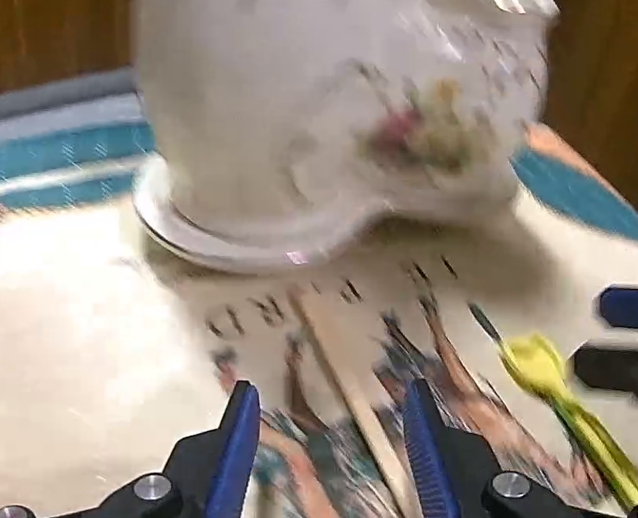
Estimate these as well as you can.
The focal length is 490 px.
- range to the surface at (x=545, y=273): 22 centimeters
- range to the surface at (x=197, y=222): 18 centimeters
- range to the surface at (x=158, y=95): 14 centimeters
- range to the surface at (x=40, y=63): 124 centimeters
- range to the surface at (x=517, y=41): 16 centimeters
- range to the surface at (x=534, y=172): 29 centimeters
